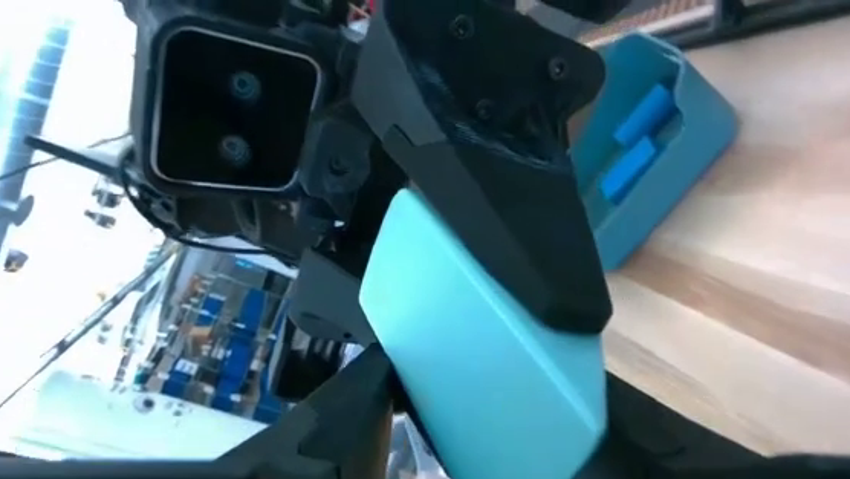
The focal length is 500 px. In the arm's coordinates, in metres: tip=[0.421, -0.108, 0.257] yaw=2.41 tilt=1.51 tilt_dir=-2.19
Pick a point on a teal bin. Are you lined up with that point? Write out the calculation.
Teal bin: pixel (690, 136)
Spot straight below the gripper: (461, 365)
Error right in the image ≈ 0.083 m
Error up in the image ≈ 0.309 m
Image right, in the arm's axes = (cos(yaw), sin(yaw)) = (cos(2.41), sin(2.41)) = (-0.744, 0.668)
Image up, in the arm's axes = (-sin(yaw), cos(yaw)) = (-0.668, -0.744)
Move = error right × image right + error up × image up = 0.083 × (-0.744, 0.668) + 0.309 × (-0.668, -0.744) = (-0.268, -0.174) m
New position = tip + move = (0.421, -0.108) + (-0.268, -0.174) = (0.153, -0.282) m
Distance to move = √((-0.268)² + (-0.174)²) = 0.320 m
Lined up (within 0.02 m)? 0.320 ≥ 0.02, so no
